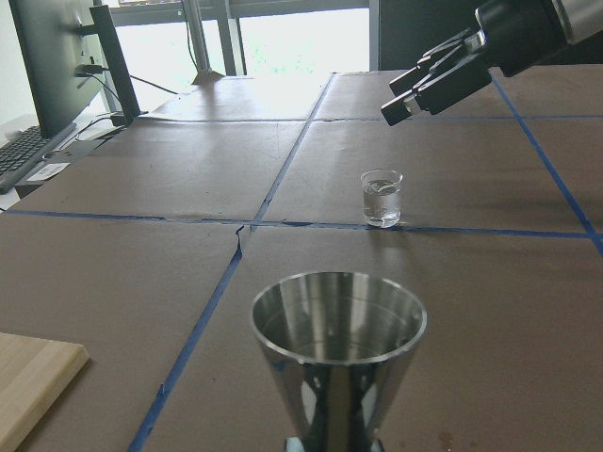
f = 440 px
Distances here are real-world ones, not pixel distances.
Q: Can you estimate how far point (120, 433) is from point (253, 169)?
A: 472 mm
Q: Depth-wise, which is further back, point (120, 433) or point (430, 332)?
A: point (430, 332)
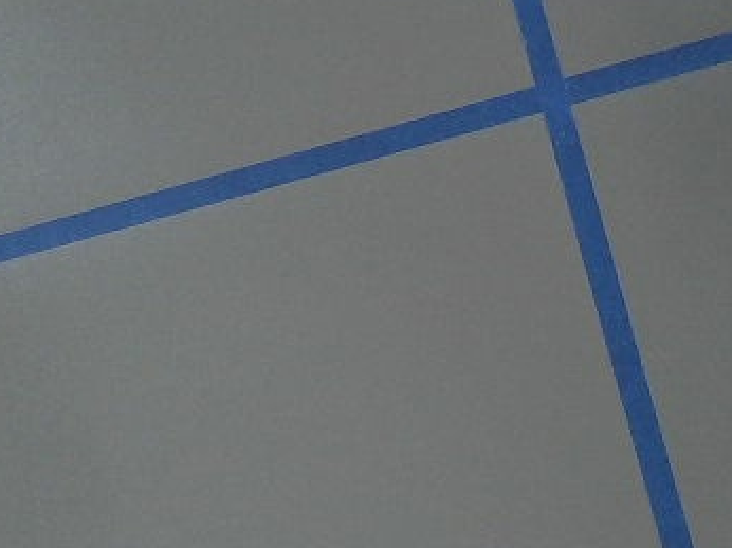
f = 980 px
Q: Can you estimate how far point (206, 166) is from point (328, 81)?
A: 54 mm
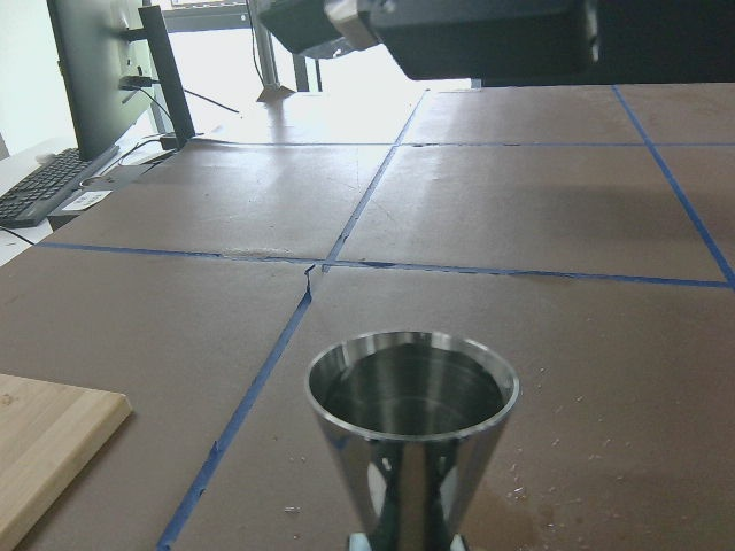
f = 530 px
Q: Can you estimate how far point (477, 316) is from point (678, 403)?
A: 171 mm
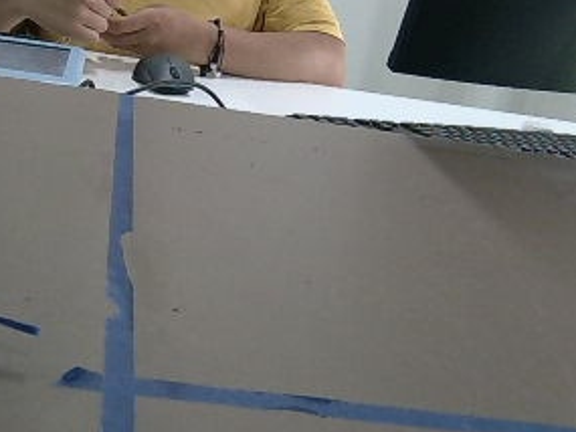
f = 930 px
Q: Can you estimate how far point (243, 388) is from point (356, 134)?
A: 391 mm
